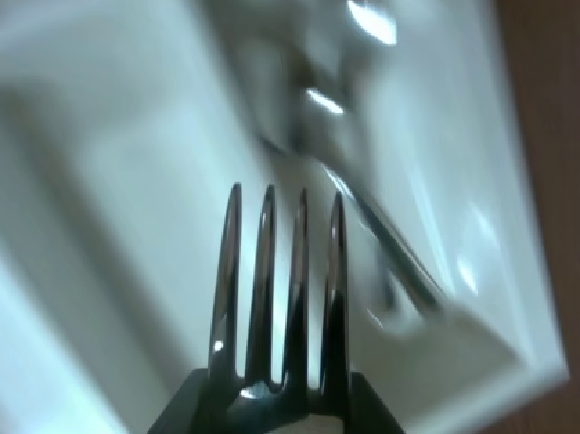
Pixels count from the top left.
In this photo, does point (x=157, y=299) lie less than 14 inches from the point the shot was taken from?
yes
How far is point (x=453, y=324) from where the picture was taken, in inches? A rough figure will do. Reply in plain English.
From the viewpoint of this photo, point (x=453, y=324) is 11 inches away.
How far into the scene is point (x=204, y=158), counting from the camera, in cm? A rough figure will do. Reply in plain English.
From where the picture was taken, point (x=204, y=158) is about 22 centimeters away.
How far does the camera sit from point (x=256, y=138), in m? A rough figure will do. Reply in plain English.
Looking through the camera, point (x=256, y=138) is about 0.22 meters away.
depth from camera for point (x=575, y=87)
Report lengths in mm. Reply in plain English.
The range from the camera to point (x=575, y=87) is 283 millimeters.
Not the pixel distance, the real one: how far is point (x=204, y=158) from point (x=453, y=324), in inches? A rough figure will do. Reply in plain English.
The 3D distance between point (x=204, y=158) and point (x=453, y=324) comes to 7 inches.
